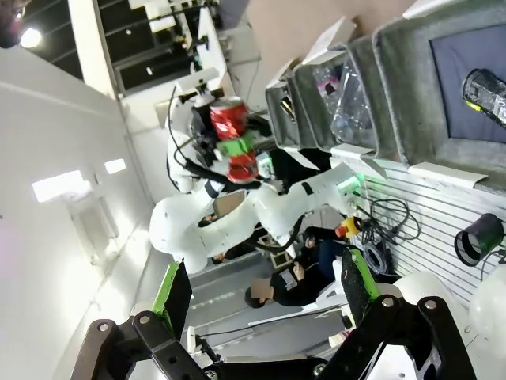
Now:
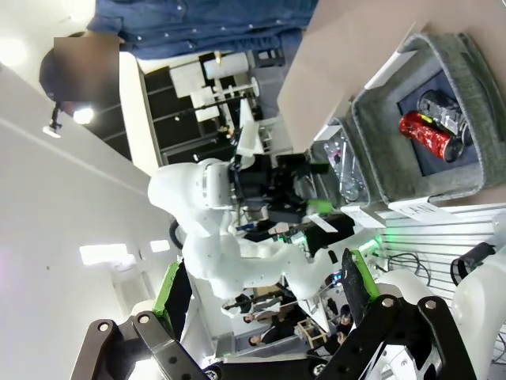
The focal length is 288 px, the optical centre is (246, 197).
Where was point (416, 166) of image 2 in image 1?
[442, 123]
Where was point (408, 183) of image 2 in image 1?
[429, 141]
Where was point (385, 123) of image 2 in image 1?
[409, 61]
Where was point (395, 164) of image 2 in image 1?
[417, 115]
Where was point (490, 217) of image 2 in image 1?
out of view
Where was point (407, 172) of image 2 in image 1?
[430, 128]
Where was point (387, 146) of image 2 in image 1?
[409, 91]
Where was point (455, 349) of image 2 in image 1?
on the gripper
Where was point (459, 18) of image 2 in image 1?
out of view
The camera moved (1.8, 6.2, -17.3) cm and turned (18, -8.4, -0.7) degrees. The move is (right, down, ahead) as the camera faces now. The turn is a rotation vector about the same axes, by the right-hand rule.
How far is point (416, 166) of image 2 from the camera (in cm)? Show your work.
Match in image 1: (442, 123)
Lens distortion: too large to triangulate
Estimated depth: about 50.7 cm
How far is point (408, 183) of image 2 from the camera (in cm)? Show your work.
Match in image 1: (429, 141)
Lens distortion: too large to triangulate
Estimated depth: about 51.8 cm
